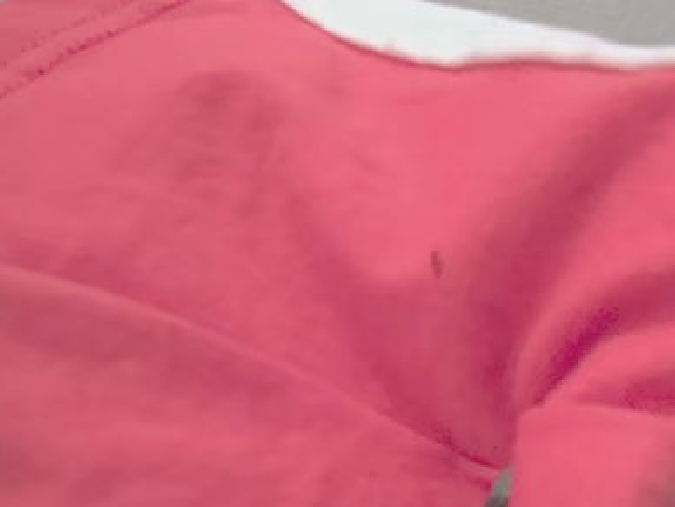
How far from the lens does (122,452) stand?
4.39 inches

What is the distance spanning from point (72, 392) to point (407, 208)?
0.159ft

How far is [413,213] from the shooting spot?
119 mm

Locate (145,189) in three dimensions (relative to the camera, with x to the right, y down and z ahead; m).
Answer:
(-0.026, -0.008, 0.135)

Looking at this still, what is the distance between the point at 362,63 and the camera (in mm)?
147

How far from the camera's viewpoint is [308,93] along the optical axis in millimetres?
140

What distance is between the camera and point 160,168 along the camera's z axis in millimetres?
137

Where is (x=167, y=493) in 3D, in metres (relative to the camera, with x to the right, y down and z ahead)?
(-0.020, 0.029, 0.107)

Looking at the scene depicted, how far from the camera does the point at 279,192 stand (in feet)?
0.425

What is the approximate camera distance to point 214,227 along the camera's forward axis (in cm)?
12.9

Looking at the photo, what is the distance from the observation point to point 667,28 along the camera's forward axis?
0.648 feet

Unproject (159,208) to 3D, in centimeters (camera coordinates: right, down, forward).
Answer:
(-2.4, -0.6, 13.3)

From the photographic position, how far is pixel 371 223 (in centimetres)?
12.0
